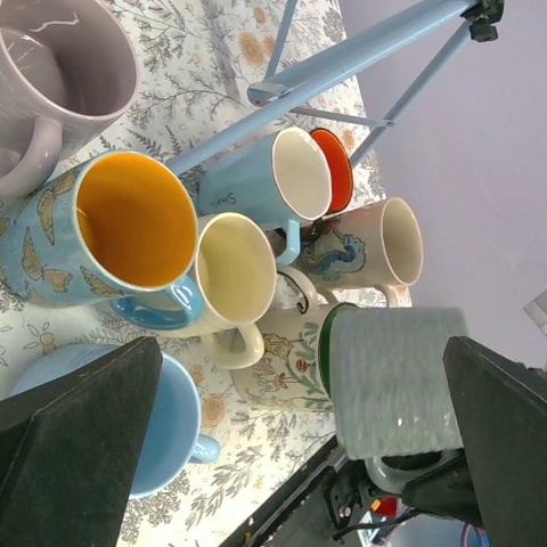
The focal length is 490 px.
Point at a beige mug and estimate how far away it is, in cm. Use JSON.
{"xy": [37, 59], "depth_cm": 35.8}
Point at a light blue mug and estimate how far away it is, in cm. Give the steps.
Position in the image: (264, 182)
Edge pixels: (249, 217), (305, 131)
Size in pixels = √((305 - 249)² + (217 - 131)²) = 103 px
Actual size ≈ 9.2 cm
Distance from the camera = focal length · actual size / size in pixels = 490 · 9.2 / 103 = 43.8 cm
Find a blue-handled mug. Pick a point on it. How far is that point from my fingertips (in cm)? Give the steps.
Where the fingertips would meet: at (305, 340), depth ≈ 14.9 cm
Blue-handled mug: at (80, 238), depth ≈ 25.9 cm
Ahead = object depth - fingertip depth = 25.9 - 14.9 = 11.0 cm
Right of the fingertips ≈ -12.1 cm
Down from the fingertips ≈ -4.0 cm
Total distance = √(ahead² + right² + down²) = √(11.0² + (-12.1)² + (-4.0)²) = 16.8 cm
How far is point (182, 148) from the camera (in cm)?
46.9
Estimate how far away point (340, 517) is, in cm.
57.6
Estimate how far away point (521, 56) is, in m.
0.680
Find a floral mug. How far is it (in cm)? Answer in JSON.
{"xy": [284, 384], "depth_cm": 44.4}
